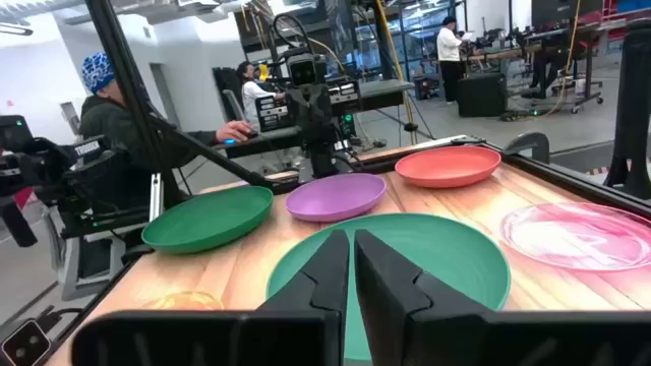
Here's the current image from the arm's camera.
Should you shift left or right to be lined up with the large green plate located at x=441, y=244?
right
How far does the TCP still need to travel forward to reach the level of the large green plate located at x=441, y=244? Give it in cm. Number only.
27.6
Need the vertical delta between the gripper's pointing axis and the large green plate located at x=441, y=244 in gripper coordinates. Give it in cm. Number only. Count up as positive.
-16.7
